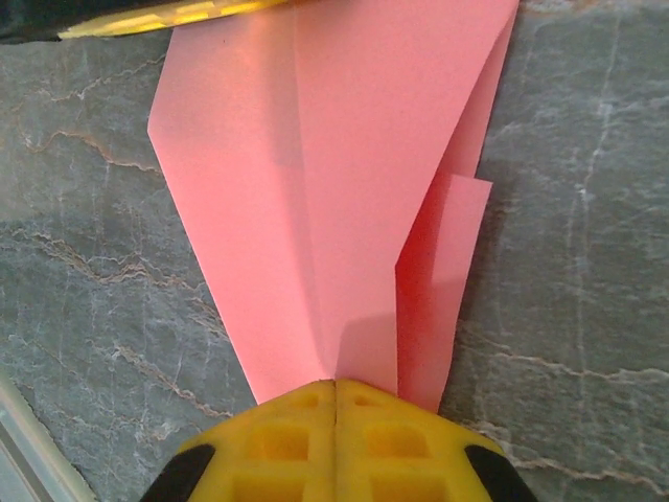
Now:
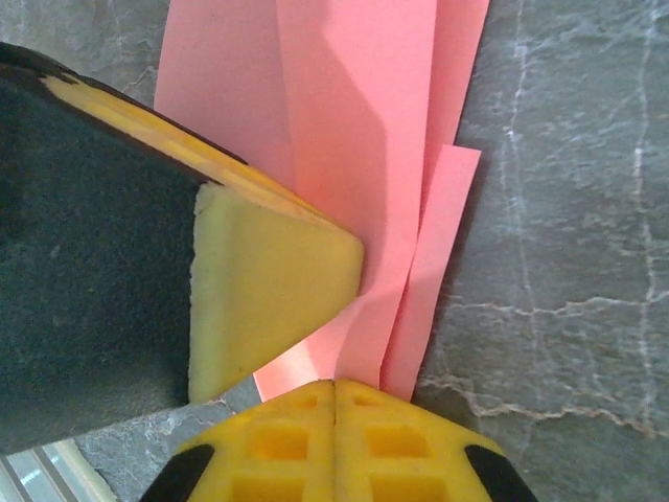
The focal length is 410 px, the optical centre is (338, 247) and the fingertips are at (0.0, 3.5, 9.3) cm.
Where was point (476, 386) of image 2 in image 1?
[513, 437]
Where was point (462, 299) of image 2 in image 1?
[509, 349]
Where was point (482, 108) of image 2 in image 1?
[555, 160]
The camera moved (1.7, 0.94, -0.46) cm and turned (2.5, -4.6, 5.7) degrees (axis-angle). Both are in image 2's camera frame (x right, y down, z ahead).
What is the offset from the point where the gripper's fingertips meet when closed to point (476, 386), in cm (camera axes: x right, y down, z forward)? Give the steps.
Match in image 1: (513, 437)
Lens distortion: small
Without the rotation = (513, 437) rotated by (-2.5, 4.6, -5.7) degrees = (578, 446)
Parallax in x = 578 - 476 = 102 px
Pixels from centre = 578 - 338 = 240 px
Depth = (focal length * move right - pixels from centre * move ahead) / parallax = (410 * 1.7 - 240 * (-0.46)) / 102 = (697 - (-110.4)) / 102 = 807.4 / 102 = 7.9 cm
Right of the camera = (x - centre x) * depth / focal length = (476 - 338) * 7.9 / 410 = 2.7 cm
Down from the camera = (y - centre y) * depth / focal length = (386 - 247) * 7.9 / 410 = 2.7 cm
From the fingertips = (right, down, depth) - fingertips = (2.7, 2.7, 7.9) - (0.0, 3.5, 9.3) = (2.7, -0.8, -1.4) cm
Between the fingers? maybe
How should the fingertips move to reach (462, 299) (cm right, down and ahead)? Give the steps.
Match in image 1: (509, 349)
Lens distortion: small
Without the rotation = (509, 349) rotated by (-2.5, 4.6, -5.7) degrees = (562, 352)
Parallax in x = 562 - 462 = 100 px
Pixels from centre = 562 - 338 = 224 px
Depth = (focal length * move right - pixels from centre * move ahead) / parallax = (410 * 1.7 - 224 * (-0.46)) / 100 = (697 - (-103.04)) / 100 = 800.04 / 100 = 8.0 cm
Right of the camera = (x - centre x) * depth / focal length = (462 - 338) * 8.0 / 410 = 2.4 cm
Down from the camera = (y - centre y) * depth / focal length = (299 - 247) * 8.0 / 410 = 1.0 cm
From the fingertips = (right, down, depth) - fingertips = (2.4, 1.0, 8.0) - (0.0, 3.5, 9.3) = (2.4, -2.5, -1.3) cm
Between the fingers? no
